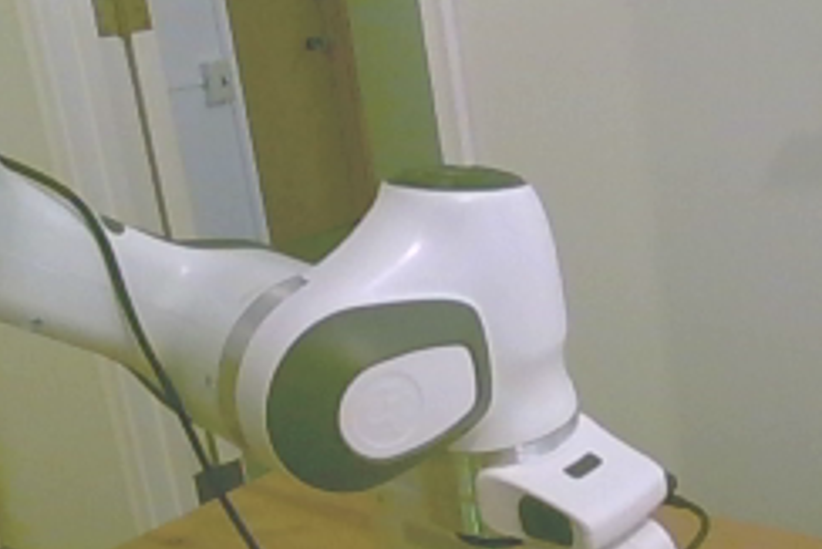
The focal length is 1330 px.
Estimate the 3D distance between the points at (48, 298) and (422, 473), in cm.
19.8
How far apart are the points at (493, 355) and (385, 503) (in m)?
0.163
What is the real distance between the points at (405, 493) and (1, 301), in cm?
24.3
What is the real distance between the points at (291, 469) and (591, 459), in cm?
15.5
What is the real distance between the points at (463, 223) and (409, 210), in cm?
2.5
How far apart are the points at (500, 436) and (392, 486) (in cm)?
11.8
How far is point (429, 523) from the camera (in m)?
0.726
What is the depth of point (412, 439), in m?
0.585
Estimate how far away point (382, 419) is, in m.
0.574
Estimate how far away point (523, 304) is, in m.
0.624
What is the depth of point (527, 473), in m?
0.642
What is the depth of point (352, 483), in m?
0.583
